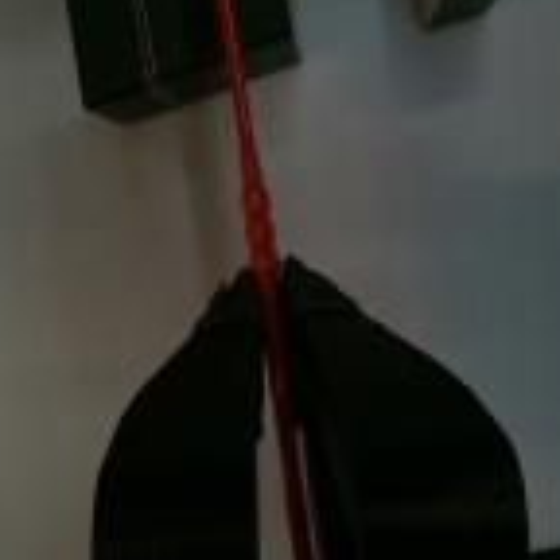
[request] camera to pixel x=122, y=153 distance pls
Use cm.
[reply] 20.5 cm.
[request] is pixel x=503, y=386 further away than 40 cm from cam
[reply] No.
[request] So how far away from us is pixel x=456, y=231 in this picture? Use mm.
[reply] 196 mm.
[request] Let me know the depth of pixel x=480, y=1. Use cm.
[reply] 17.8 cm.
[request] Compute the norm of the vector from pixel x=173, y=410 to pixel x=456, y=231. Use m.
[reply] 0.135 m.
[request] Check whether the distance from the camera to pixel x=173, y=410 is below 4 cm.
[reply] No.
